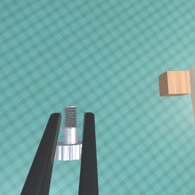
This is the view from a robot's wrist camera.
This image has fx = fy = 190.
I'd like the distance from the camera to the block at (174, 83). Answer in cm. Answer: It's about 26 centimeters away.
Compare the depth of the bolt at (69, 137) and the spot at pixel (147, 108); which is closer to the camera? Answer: The bolt at (69, 137) is the nearer one.
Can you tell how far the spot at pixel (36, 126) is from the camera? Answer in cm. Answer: The camera is 28 centimeters from the spot at pixel (36, 126).
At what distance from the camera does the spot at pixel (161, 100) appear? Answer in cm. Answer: Roughly 29 centimeters.
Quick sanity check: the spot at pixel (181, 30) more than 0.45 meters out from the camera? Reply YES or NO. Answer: NO
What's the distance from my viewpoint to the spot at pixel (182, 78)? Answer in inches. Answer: The spot at pixel (182, 78) sits about 10 inches away.
